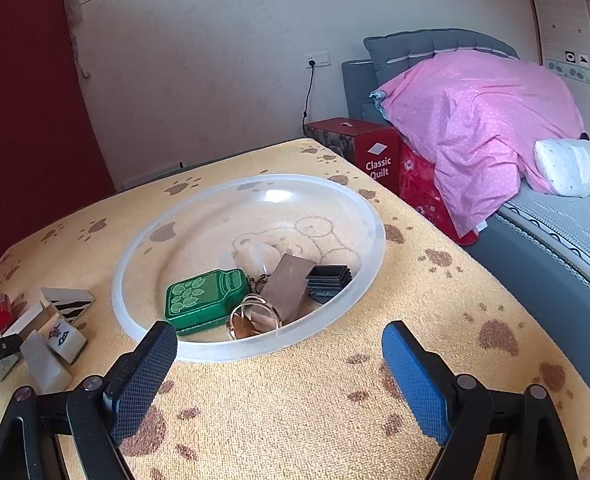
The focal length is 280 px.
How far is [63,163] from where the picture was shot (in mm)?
855

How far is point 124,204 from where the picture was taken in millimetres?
414

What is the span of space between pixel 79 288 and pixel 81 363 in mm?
115

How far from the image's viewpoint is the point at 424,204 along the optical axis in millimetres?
1253

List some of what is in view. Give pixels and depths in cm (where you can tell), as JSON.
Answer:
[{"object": "pink quilt", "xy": [486, 113], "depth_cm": 78.1}, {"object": "yellow paw-print cloth", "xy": [302, 426], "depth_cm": 12.5}, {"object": "clear plastic bowl", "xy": [367, 215]}, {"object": "red box", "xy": [371, 151], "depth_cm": 126.0}, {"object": "green bottle-shaped tin", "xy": [205, 297], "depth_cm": 18.6}]

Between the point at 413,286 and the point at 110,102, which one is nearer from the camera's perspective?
the point at 413,286

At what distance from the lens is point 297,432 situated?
0.122 metres

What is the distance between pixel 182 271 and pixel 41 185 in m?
0.906

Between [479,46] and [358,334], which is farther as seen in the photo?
[479,46]

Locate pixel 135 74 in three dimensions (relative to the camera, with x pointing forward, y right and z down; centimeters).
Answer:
(119.7, -87.6, -93.4)

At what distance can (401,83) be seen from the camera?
51.99 inches

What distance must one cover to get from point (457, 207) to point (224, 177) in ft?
3.178

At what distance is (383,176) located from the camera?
1338 mm

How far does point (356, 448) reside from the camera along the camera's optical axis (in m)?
0.110

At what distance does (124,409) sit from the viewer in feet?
0.192

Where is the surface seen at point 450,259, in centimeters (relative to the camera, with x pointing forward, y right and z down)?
(20.9, 12.9, 1.5)

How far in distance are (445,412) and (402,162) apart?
1454mm

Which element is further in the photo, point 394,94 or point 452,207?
point 394,94
